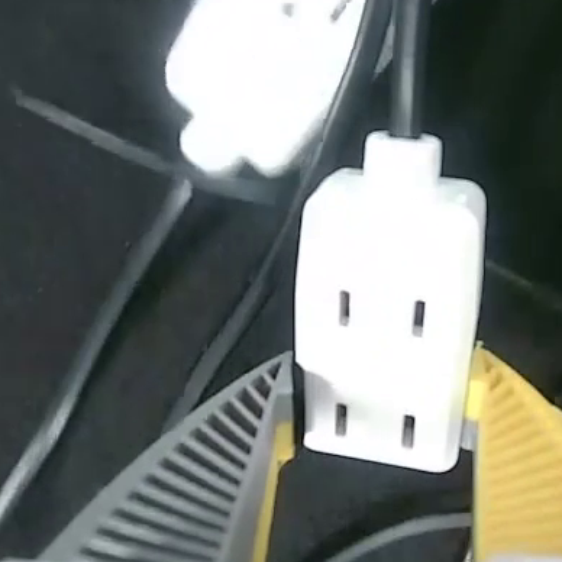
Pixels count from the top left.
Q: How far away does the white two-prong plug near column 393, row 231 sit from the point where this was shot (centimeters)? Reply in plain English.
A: The z-distance from the camera to the white two-prong plug near column 393, row 231 is 10.3 cm.
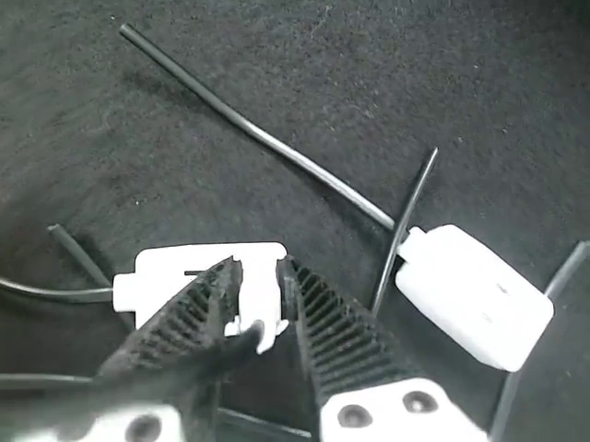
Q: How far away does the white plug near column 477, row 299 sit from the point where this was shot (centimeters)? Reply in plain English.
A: The z-distance from the camera to the white plug near column 477, row 299 is 14.5 cm.
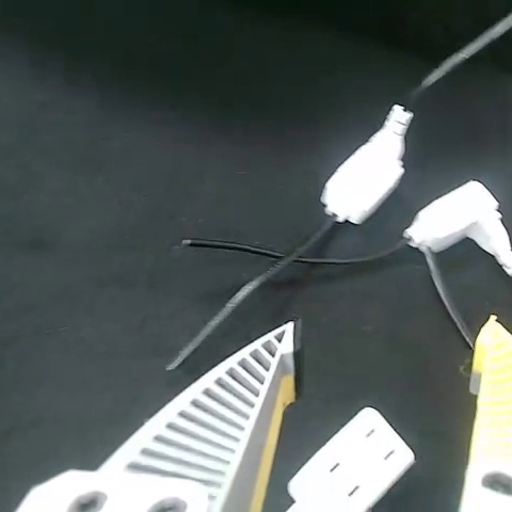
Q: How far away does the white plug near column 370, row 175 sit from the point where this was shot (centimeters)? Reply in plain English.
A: The z-distance from the camera to the white plug near column 370, row 175 is 29.3 cm.
